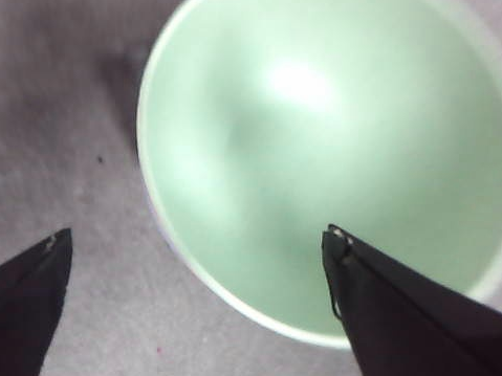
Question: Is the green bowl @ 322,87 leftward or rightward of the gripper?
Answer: right

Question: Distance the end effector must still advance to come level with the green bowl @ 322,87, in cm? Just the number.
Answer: 15.1

